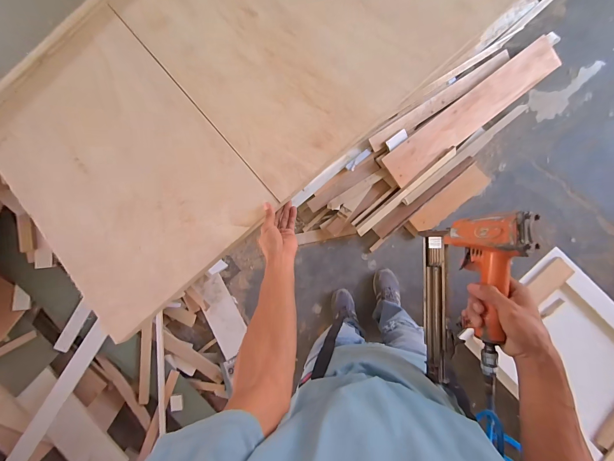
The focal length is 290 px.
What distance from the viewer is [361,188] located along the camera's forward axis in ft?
4.332

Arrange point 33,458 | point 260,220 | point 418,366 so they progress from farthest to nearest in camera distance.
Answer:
1. point 33,458
2. point 260,220
3. point 418,366

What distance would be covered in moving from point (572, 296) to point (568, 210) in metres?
0.421

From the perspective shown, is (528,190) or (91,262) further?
(528,190)

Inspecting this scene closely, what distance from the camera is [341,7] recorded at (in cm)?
64.1

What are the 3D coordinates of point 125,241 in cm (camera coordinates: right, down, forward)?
(-40.3, 2.5, 64.6)

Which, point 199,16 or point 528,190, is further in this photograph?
point 528,190

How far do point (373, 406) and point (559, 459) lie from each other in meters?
0.228

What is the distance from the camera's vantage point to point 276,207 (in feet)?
2.084

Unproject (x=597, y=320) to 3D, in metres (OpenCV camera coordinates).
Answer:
(1.028, 0.317, 1.030)

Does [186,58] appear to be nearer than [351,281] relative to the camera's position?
Yes

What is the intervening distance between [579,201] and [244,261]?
4.948 ft

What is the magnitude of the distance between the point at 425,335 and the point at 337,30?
2.154 ft

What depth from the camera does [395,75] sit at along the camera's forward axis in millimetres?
630

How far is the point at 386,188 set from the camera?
1319 millimetres

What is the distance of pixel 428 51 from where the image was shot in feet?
2.041

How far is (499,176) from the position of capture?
1.316 m

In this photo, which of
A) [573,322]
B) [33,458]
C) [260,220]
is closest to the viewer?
[260,220]

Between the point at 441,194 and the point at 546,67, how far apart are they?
0.745 meters

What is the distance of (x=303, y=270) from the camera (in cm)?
138.4

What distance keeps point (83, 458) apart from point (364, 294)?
1398mm

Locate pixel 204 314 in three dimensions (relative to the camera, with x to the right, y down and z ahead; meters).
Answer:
(-0.483, 0.395, 1.376)

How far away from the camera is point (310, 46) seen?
64.8cm
